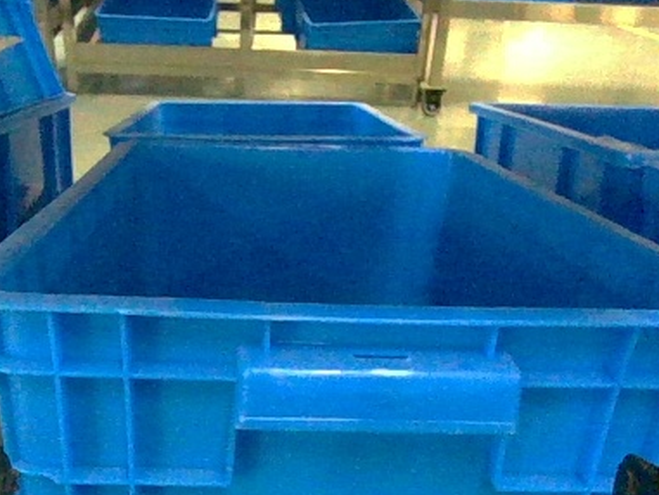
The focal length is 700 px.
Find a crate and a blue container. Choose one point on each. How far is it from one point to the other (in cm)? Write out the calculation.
Crate: at (217, 122), depth ≈ 104.0 cm
Blue container: at (305, 383), depth ≈ 24.8 cm
Offset in the image plane ≈ 32.9 cm
Depth offset = 104.0 − 24.8 = 79.2 cm
Total distance = √(offset in the image plane² + depth offset²) = √(32.9² + 79.2²) = 85.8 cm
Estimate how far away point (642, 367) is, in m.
0.264
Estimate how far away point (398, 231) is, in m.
0.658
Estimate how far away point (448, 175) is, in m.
0.636
